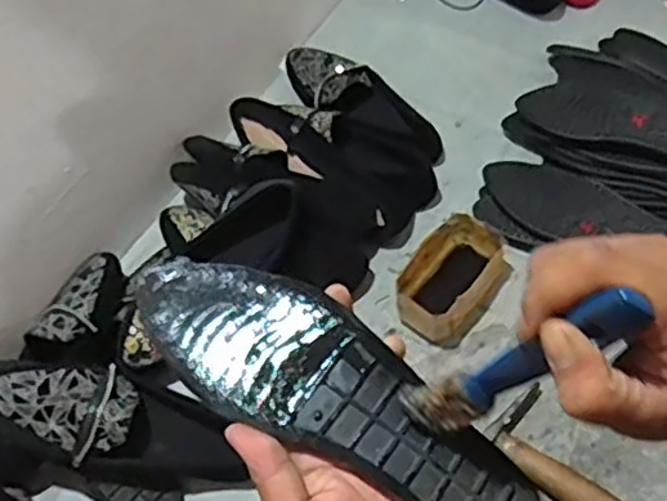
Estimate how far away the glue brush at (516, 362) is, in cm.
34.4
